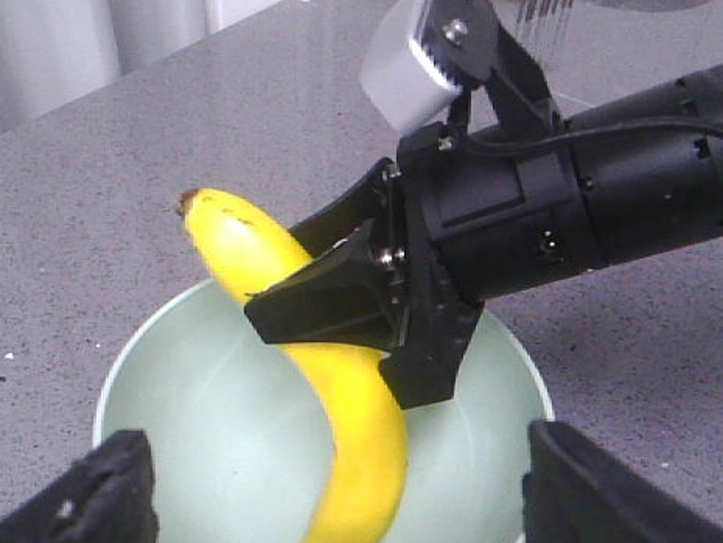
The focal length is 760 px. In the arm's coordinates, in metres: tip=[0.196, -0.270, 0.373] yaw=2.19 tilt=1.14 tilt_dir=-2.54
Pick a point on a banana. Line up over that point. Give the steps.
Banana: at (363, 451)
Where the gripper would land: below the image
Gap right in the image: about 0.024 m
Gap up in the image: about 0.118 m
Image right, in the arm's axes = (cos(yaw), sin(yaw)) = (cos(2.19), sin(2.19)) = (-0.580, 0.814)
Image up, in the arm's axes = (-sin(yaw), cos(yaw)) = (-0.814, -0.580)
Move = gap right * image right + gap up * image up = 0.024 * (-0.580, 0.814) + 0.118 * (-0.814, -0.580) = (-0.110, -0.049) m
Goal = tip + move = (0.196, -0.270) + (-0.110, -0.049) = (0.086, -0.319) m
Distance to move = sqrt((-0.110)^2 + (-0.049)^2) = 0.120 m
Lined up to begin with (within 0.02 m)? 0.120 >= 0.02, so no
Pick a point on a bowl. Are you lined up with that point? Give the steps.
Bowl: at (198, 439)
Where the gripper would land: below the image
Gap right in the image: about -0.050 m
Gap up in the image: about 0.157 m
Image right, in the arm's axes = (cos(yaw), sin(yaw)) = (cos(2.19), sin(2.19)) = (-0.580, 0.814)
Image up, in the arm's axes = (-sin(yaw), cos(yaw)) = (-0.814, -0.580)
Move = gap right * image right + gap up * image up = -0.050 * (-0.580, 0.814) + 0.157 * (-0.814, -0.580) = (-0.099, -0.132) m
Goal = tip + move = (0.196, -0.270) + (-0.099, -0.132) = (0.097, -0.402) m
Distance to move = sqrt((-0.099)^2 + (-0.132)^2) = 0.165 m
Lined up (within 0.02 m)? 0.165 >= 0.02, so no
